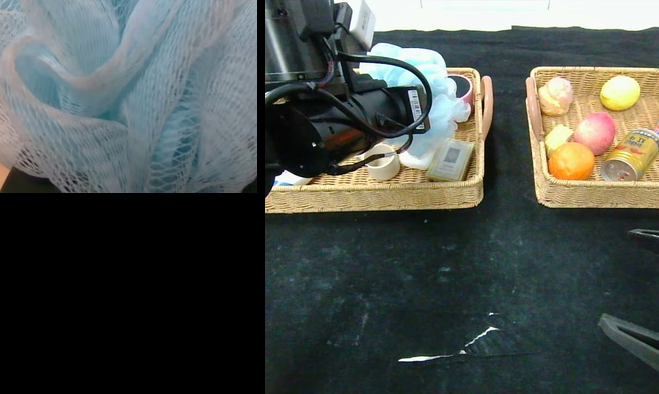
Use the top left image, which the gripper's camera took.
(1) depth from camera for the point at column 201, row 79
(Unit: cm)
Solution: 7.5
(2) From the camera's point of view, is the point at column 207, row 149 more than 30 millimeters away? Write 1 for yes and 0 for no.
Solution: 1
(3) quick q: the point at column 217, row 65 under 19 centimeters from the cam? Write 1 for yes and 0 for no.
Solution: 1
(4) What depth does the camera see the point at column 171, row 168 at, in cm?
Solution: 7.2
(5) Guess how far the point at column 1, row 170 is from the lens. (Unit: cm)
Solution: 22.0
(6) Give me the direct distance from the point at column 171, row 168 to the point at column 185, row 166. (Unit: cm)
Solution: 0.3
